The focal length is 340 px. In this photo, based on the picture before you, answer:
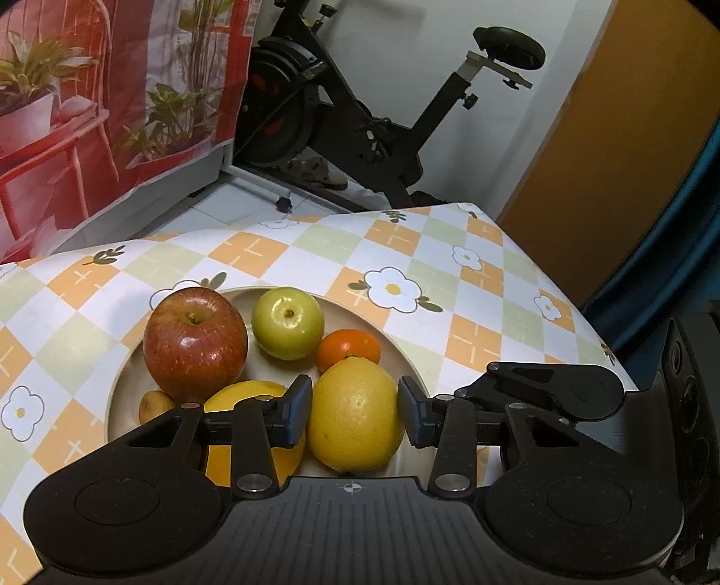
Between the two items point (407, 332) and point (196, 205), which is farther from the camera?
point (196, 205)

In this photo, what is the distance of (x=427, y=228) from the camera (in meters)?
0.40

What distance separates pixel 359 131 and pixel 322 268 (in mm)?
781

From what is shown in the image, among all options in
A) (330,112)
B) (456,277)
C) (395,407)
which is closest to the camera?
(395,407)

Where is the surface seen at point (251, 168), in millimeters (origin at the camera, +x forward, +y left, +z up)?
(1177, 391, 522)

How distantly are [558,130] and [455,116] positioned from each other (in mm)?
646

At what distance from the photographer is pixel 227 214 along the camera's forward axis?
1076 mm

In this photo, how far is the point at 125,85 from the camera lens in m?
0.51

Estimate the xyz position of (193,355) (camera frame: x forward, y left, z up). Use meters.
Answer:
(0.157, 0.081, -0.026)

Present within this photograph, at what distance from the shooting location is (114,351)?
194 millimetres

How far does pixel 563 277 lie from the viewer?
0.71 meters

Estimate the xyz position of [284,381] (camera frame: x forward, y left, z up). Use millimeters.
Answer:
(215, 45, -51)

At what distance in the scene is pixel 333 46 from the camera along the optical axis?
1035 mm

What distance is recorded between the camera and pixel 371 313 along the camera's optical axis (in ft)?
0.92

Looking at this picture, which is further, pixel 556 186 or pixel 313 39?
pixel 313 39

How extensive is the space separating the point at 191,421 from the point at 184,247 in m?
0.24

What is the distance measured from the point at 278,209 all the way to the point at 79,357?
3.468 feet

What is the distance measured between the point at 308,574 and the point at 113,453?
5.4 cm

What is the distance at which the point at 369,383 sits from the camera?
15.1 centimetres

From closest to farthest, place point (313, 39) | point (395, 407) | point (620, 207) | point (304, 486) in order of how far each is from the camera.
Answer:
point (304, 486), point (395, 407), point (620, 207), point (313, 39)

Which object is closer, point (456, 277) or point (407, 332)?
point (407, 332)

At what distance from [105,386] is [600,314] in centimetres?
97.3

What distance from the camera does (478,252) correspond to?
0.39 m
